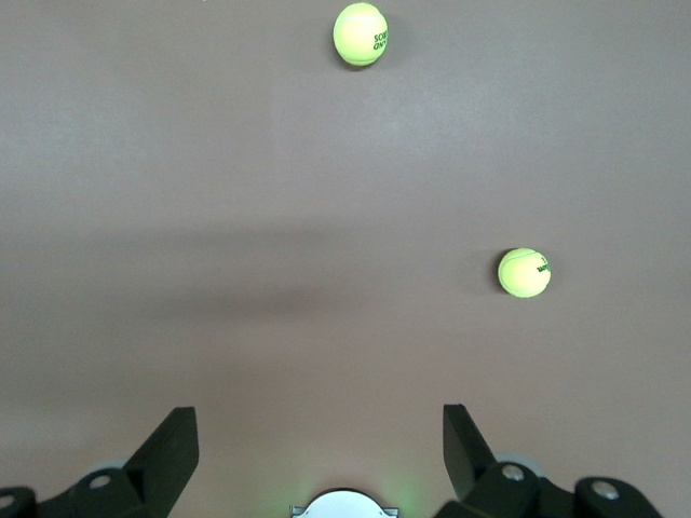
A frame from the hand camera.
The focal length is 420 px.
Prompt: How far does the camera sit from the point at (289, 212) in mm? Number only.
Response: 605

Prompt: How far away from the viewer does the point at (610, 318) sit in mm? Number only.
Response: 629

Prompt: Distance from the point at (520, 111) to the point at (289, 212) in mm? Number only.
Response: 349

